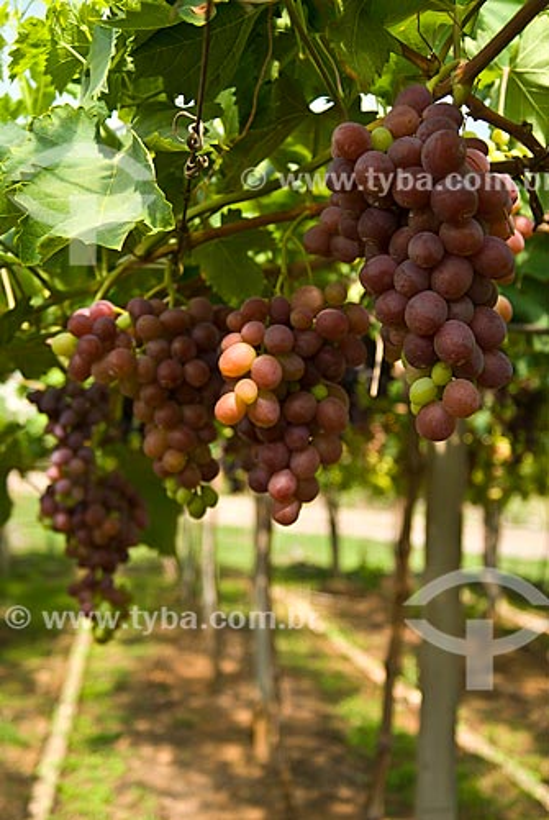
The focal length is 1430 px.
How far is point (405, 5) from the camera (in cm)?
82.1
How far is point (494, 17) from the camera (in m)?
1.012
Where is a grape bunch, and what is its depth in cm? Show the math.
Pixel: (426, 250)
Edge pixels: (397, 99), (462, 417)
Span in pixels = sqrt((462 - 397)^2 + (417 - 99)^2) = 325 px
Physical span: about 16.9 cm
Depth = focal length * physical span / span in pixels = 1430 * 16.9 / 325 = 74.4 cm
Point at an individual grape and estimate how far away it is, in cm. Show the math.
Pixel: (443, 153)
Edge pixels: (428, 173), (458, 135)
Span in pixels = sqrt((458 - 428)^2 + (173 - 135)^2) = 48 px
Physical span: about 2.4 cm
Depth = focal length * physical span / span in pixels = 1430 * 2.4 / 48 = 71.5 cm
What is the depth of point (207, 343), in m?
0.971
